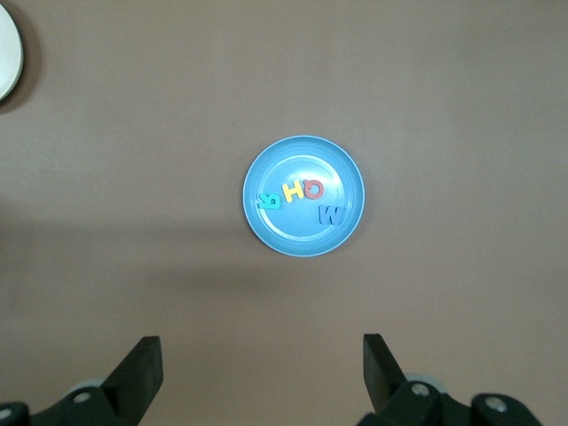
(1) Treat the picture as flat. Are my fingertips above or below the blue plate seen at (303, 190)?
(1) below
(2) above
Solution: 1
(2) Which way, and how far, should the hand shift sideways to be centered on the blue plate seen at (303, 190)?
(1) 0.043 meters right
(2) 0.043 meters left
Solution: 1
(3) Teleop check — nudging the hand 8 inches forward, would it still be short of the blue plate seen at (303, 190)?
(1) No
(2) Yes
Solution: 2
